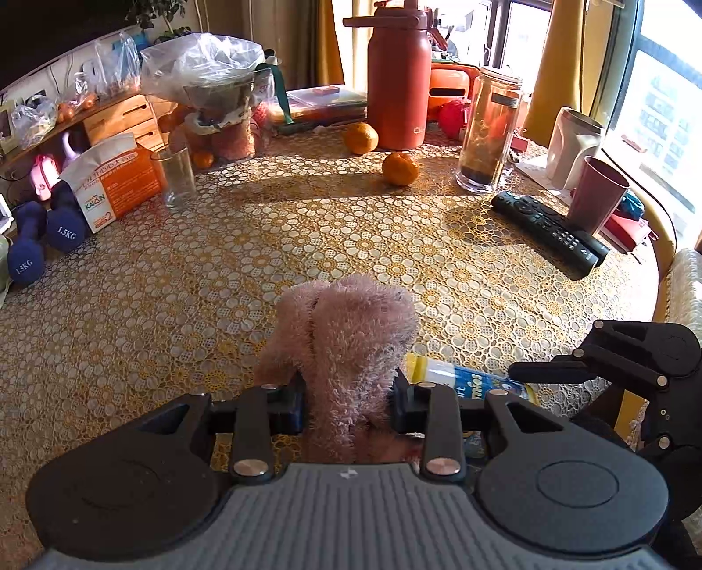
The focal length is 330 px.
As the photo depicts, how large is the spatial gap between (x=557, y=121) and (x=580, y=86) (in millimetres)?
536

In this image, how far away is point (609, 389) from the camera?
0.236 meters

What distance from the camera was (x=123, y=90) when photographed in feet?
3.520

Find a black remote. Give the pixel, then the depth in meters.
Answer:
[548, 232], 0.353 meters

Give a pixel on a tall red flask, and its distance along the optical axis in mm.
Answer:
(399, 83), 420 mm

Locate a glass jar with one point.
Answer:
(488, 136)

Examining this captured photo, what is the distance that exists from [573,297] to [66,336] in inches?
21.90

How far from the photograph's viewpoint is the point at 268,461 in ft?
0.202

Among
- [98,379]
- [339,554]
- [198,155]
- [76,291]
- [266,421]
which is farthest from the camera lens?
[198,155]

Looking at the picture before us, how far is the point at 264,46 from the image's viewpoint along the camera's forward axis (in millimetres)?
1310

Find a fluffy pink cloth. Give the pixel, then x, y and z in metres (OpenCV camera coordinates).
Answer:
(351, 333), at (0.001, 0.015, 0.118)

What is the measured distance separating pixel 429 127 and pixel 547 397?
0.560 metres

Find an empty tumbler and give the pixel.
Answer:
(175, 176)

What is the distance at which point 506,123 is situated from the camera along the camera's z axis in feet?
1.110

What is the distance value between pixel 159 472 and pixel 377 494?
0.044 m

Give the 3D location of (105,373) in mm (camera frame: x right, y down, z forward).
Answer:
(-219, 73, 232)

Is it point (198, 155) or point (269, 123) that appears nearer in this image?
point (198, 155)

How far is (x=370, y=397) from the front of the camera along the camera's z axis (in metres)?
0.111

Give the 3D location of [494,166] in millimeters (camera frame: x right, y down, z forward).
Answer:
(201, -173, 394)

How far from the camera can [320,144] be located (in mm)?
515

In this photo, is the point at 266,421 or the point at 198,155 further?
the point at 198,155

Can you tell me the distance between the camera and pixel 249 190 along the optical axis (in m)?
0.416

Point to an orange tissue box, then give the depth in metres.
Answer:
[118, 180], 0.347 metres
